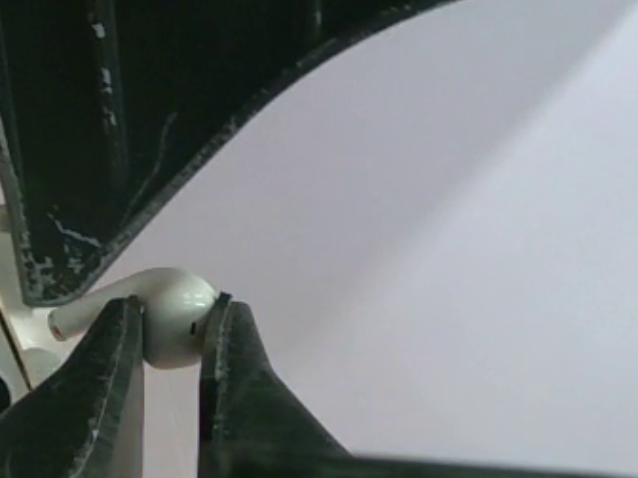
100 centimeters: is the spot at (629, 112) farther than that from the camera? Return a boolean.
false
